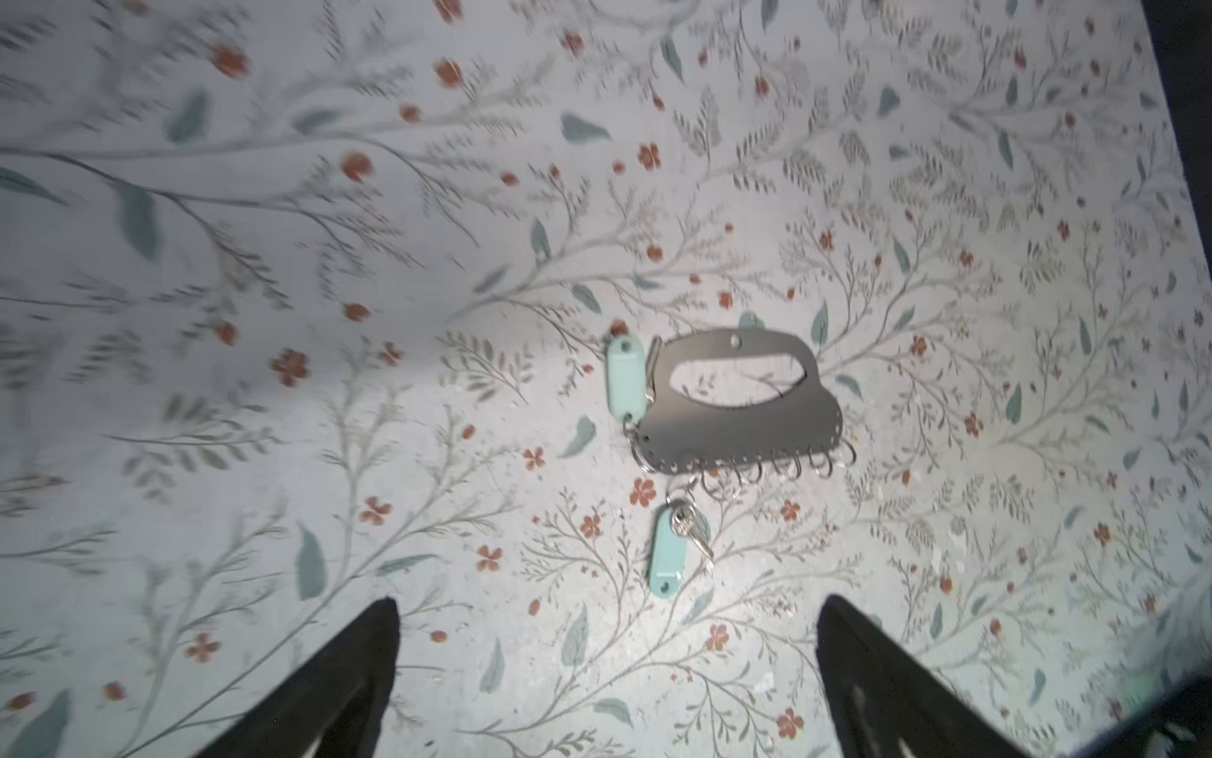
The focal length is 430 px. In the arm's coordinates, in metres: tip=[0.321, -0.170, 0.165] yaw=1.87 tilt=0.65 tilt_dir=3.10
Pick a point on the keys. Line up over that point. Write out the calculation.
Keys: at (623, 384)
Going straight down, the gripper lands at: (534, 516)
Gap right in the picture ≈ 0.052 m
Gap up in the picture ≈ 0.071 m
Picture right, in the arm's axes = (cos(yaw), sin(yaw)) = (cos(1.87), sin(1.87)) = (-0.295, 0.956)
Picture up, in the arm's axes = (-sin(yaw), cos(yaw)) = (-0.956, -0.295)
Move = gap right * picture right + gap up * picture up = 0.052 * (-0.295, 0.956) + 0.071 * (-0.956, -0.295) = (-0.083, 0.029) m
Goal = tip + move = (0.321, -0.170) + (-0.083, 0.029) = (0.238, -0.141) m
Length of the move = sqrt((-0.083)^2 + 0.029^2) = 0.088 m
Lined up to begin with (within 0.02 m)? 0.088 >= 0.02, so no
